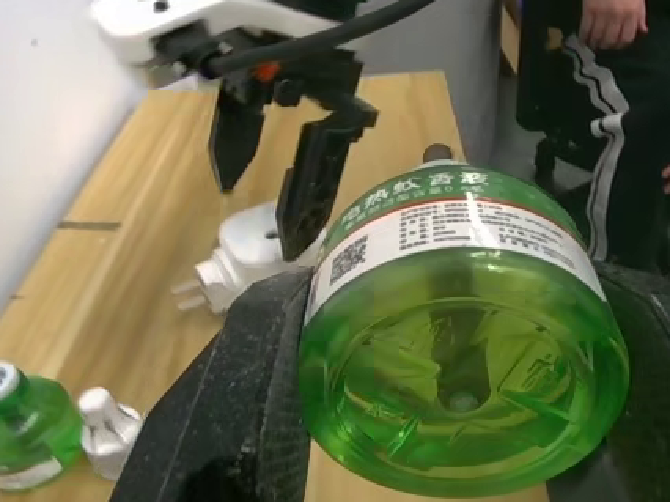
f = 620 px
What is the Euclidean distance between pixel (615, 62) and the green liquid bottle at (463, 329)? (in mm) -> 910 millimeters
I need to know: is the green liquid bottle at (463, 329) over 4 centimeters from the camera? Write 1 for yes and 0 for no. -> 1
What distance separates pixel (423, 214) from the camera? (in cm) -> 7.8 centimeters
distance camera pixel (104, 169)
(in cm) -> 50.3 centimeters
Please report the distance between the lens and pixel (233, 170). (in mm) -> 352 millimeters
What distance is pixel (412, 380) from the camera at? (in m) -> 0.078 meters
